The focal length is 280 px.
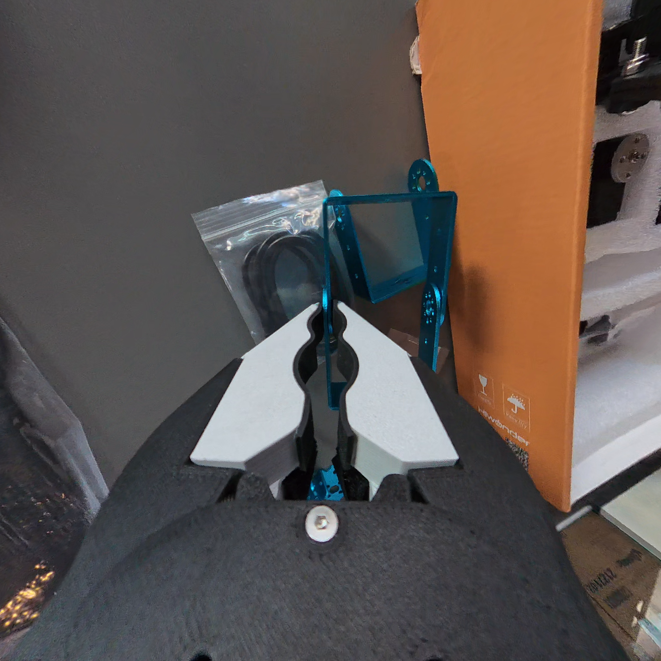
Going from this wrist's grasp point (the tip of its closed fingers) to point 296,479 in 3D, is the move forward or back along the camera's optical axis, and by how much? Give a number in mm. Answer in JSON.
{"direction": "forward", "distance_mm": 49}

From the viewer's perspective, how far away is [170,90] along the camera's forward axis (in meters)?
0.126

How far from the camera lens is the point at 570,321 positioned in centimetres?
12.3

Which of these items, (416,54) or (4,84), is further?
(416,54)

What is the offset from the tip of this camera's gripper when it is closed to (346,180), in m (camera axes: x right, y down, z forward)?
(0.010, -0.073, 0.008)

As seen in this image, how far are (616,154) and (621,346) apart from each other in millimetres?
206

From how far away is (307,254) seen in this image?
153mm

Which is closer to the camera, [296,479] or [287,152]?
[287,152]

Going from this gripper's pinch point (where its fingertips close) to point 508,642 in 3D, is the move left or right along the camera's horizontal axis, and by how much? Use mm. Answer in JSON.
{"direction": "right", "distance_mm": 25}

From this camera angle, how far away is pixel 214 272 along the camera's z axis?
0.154 meters

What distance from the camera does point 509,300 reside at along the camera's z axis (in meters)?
0.150

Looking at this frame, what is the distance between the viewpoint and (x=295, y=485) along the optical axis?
20.2cm

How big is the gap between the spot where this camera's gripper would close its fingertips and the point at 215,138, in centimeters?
9.9

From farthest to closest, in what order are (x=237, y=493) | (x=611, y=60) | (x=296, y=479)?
1. (x=296, y=479)
2. (x=611, y=60)
3. (x=237, y=493)

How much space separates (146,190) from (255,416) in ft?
0.421

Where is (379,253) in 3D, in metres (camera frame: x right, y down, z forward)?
(0.032, -0.050, 0.180)

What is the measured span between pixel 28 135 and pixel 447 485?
20.0 centimetres

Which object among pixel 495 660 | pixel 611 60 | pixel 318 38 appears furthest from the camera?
pixel 318 38

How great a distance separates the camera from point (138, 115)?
0.412ft

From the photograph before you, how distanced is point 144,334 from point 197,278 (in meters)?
0.042

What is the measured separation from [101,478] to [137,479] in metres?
0.152

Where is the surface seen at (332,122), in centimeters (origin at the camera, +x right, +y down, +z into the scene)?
(0.1, -11.3, 15.0)

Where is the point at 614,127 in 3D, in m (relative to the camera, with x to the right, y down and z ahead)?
(0.122, -0.087, 0.119)

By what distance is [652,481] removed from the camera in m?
1.950

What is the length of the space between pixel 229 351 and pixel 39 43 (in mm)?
150

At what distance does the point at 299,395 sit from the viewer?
8.1 centimetres

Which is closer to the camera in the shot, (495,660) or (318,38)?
(495,660)
